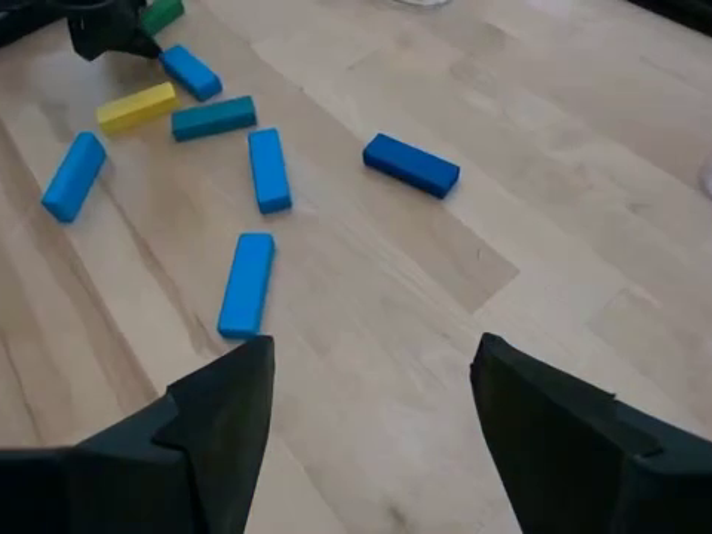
If you're looking at the blue block at pixel (422, 169) in the image and want to look at the yellow block at pixel (147, 104) next, which way do you shift your gaze, right or left? Answer: left
If I stand where the camera is, which way do I move my hand to go from the blue block at pixel (422, 169) to the yellow block at pixel (147, 104), right or left? Answer: left
After a quarter turn clockwise of the image, which of the green rectangular block at pixel (227, 116) or the blue bar at pixel (246, 289) lies closer to the left edge? Answer: the blue bar
Camera's-eye view: which sideways move, right or left, would carry the gripper clear of the blue bar at pixel (246, 289)? Answer: right
If the image is covered over from the top downward, is the green rectangular block at pixel (227, 116) hidden before the blue bar at pixel (246, 289)? Answer: yes
